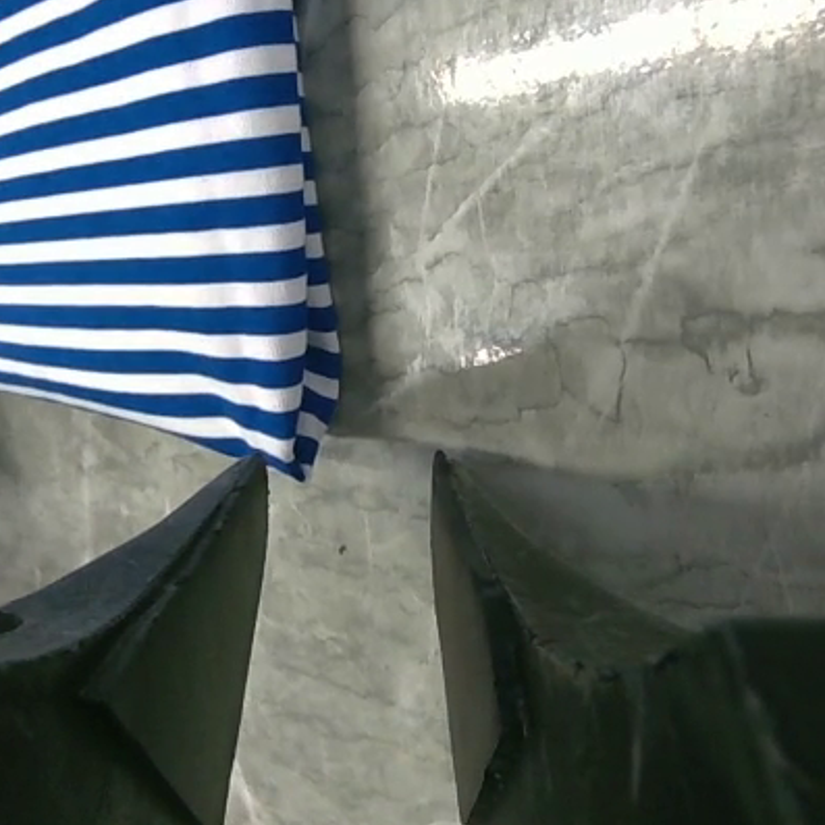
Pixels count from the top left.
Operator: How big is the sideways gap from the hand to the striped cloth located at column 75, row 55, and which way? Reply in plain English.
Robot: The lateral offset of the striped cloth located at column 75, row 55 from the gripper fingertips is 5.6 cm left.
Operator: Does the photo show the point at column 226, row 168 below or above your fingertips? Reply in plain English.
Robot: The point at column 226, row 168 appears above the fingertips in the photo.
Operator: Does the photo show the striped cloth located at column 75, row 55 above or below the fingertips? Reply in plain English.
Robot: In the photo, the striped cloth located at column 75, row 55 is above the fingertips.
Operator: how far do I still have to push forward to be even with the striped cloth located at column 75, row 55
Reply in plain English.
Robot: Projected onto the approach axis, the distance from the fingertips to the striped cloth located at column 75, row 55 comes to 7.3 cm.
